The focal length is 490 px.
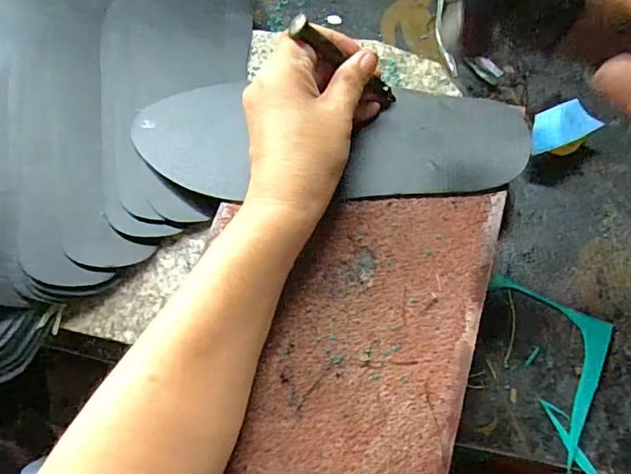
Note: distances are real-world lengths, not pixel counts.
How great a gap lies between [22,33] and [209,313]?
298 mm

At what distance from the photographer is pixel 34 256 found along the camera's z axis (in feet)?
1.094

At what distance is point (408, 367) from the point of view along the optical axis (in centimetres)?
27.4

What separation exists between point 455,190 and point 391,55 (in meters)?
0.140

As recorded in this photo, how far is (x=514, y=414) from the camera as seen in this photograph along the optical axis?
291mm

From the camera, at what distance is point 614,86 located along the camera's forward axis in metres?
0.197

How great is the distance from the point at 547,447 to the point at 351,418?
119 millimetres

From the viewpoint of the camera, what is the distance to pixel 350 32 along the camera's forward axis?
428 mm

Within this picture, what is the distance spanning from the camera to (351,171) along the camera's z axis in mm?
325

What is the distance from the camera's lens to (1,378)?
0.324 metres

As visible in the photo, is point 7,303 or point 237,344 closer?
point 237,344

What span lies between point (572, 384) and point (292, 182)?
8.20 inches

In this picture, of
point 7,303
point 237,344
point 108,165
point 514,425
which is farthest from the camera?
point 108,165

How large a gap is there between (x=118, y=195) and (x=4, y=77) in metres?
0.125

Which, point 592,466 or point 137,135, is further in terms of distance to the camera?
point 137,135

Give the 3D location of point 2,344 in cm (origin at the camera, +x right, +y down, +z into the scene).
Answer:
(-20.7, 7.1, 32.4)

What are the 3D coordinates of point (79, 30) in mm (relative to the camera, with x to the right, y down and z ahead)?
(-188, -164, 393)

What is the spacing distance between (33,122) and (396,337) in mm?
298

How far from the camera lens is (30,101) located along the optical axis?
0.361 meters

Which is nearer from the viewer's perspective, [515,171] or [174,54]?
[515,171]

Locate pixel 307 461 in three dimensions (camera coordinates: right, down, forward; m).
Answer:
(-0.004, 0.124, 0.265)

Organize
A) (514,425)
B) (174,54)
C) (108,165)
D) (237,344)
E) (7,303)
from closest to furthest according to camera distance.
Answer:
(237,344) < (514,425) < (7,303) < (108,165) < (174,54)

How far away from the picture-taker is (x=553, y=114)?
33.3 centimetres
